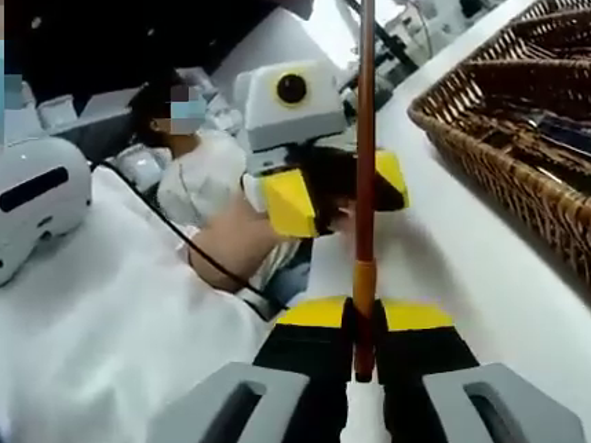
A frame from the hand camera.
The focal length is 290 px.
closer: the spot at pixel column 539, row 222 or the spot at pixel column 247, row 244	spot at pixel column 539, row 222
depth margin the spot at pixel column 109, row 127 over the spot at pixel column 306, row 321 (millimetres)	1589
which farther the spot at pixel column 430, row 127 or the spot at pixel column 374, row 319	spot at pixel column 430, row 127
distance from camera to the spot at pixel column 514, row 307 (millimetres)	101
